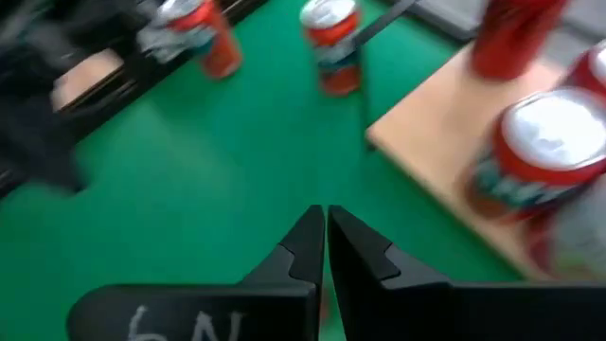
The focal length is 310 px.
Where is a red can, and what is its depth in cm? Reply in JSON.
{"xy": [194, 15], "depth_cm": 39.0}
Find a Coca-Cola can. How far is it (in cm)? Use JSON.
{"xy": [585, 77], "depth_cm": 20.0}
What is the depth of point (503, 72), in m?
0.32
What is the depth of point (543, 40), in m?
0.28
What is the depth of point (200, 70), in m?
0.51
